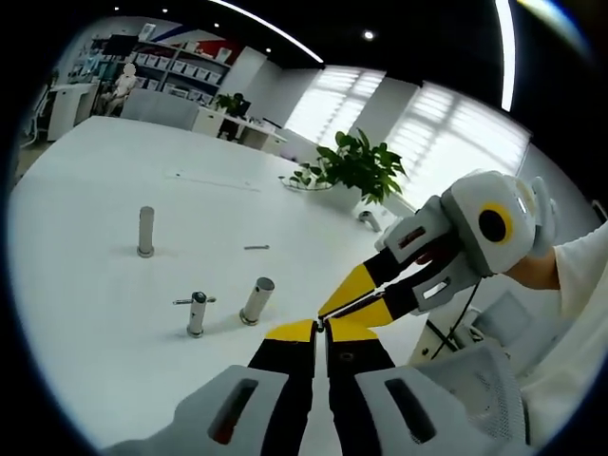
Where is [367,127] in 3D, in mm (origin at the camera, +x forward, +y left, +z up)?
(2597, -729, 1518)

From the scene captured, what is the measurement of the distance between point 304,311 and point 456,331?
150.8 cm

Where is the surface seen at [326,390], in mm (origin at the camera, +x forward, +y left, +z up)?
(177, -10, -182)

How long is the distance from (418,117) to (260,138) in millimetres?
2466

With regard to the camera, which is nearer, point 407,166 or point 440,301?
point 440,301

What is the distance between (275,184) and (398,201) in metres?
1.989

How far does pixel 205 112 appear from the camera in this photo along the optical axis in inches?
80.66

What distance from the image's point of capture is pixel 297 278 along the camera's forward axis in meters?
0.335

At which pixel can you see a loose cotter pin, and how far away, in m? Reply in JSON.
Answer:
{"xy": [255, 247], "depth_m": 0.344}

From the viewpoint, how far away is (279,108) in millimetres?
4065

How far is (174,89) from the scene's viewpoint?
2.699 m

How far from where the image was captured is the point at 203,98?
336.0 cm

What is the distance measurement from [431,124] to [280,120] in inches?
127.75

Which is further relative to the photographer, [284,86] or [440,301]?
[284,86]

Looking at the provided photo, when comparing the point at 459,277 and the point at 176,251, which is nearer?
the point at 459,277

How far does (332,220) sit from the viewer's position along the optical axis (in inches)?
27.60

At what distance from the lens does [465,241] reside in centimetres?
12.5

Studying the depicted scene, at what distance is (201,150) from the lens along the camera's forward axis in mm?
622
